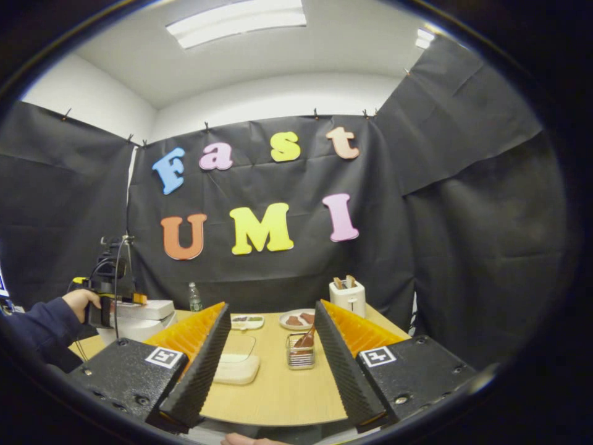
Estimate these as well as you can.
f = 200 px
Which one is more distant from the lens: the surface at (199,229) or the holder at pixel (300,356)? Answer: The surface at (199,229)
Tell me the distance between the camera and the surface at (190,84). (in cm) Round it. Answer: Roughly 147 centimetres
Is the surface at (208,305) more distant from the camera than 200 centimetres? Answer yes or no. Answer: No
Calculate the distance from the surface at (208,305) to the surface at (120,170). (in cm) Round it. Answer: Roughly 124 centimetres
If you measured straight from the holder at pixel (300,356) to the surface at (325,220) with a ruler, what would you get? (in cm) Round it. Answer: Roughly 83 centimetres
